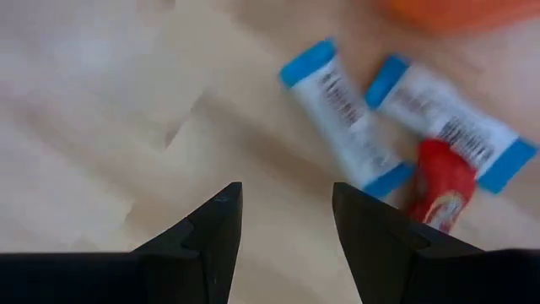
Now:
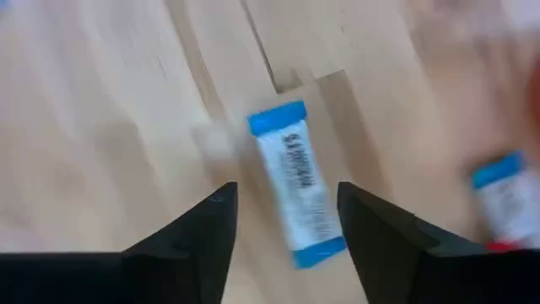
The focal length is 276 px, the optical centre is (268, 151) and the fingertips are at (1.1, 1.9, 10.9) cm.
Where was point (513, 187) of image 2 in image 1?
[407, 85]
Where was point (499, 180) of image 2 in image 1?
[394, 85]
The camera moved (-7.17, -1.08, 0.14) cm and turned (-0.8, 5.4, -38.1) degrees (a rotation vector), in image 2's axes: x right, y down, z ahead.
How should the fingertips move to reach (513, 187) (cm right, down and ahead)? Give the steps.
Match in image 1: (407, 85)
Lens distortion: small
Corrected for the turn = (407, 85) rotated by (0.8, -5.4, 38.1) degrees = (389, 172)
Shift in x = 389 − 513 = -124 px
Pixels from centre = 389 − 268 = 121 px
Depth = (focal length × move right − pixels from centre × move ahead) / shift = (276 × (-7.17) − 121 × 0.14) / (-124) = (-1978.92 − 16.94) / (-124) = -1995.86 / (-124) = 16.1 cm
Right of the camera ≈ 14.5 cm
Down from the camera ≈ 2.1 cm
From the fingertips = (right, down, depth) − fingertips = (14.5, 2.1, 16.1) − (1.1, 1.9, 10.9) = (13.4, 0.2, 5.2) cm
Between the fingers? no
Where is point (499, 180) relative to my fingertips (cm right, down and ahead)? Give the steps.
Match in image 1: (394, 85)
Lens distortion: small
Corrected for the turn = (394, 85) rotated by (0.8, -5.4, 38.1) degrees = (380, 164)
Shift in x = 380 − 499 = -119 px
Pixels from centre = 380 − 268 = 112 px
Depth = (focal length × move right − pixels from centre × move ahead) / shift = (276 × (-7.17) − 112 × 0.14) / (-119) = (-1978.92 − 15.68) / (-119) = -1994.6 / (-119) = 16.8 cm
Right of the camera ≈ 14.3 cm
Down from the camera ≈ 1.8 cm
From the fingertips = (right, down, depth) − fingertips = (14.3, 1.8, 16.8) − (1.1, 1.9, 10.9) = (13.2, -0.1, 5.9) cm
Between the fingers? no
